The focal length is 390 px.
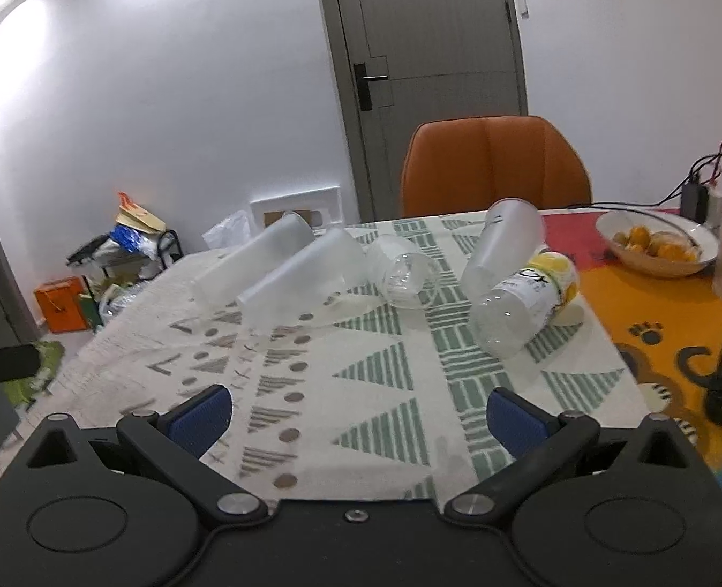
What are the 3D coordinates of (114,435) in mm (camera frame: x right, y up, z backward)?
(-58, -34, -77)

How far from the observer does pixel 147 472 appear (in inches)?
2.69

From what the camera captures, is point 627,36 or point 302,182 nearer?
point 627,36

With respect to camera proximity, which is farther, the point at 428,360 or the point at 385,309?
the point at 385,309

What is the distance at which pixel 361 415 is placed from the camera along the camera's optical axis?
32.2 cm

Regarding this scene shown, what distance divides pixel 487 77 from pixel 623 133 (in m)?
0.877

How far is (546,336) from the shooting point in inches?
14.39

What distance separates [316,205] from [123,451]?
1.888 m

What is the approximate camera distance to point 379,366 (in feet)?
1.232

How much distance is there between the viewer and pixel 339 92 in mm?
1669

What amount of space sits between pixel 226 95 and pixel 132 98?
1.807ft

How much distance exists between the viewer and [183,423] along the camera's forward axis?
0.324 feet

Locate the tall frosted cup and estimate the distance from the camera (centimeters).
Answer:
(249, 266), 52.8 centimeters

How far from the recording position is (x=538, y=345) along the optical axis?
35.6 centimetres

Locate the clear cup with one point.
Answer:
(399, 274)

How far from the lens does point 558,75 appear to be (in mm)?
1252

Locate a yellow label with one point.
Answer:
(522,299)

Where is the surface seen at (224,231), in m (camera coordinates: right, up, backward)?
(-0.639, 0.291, -1.788)

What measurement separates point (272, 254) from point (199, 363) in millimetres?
190

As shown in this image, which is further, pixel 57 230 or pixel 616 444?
pixel 57 230
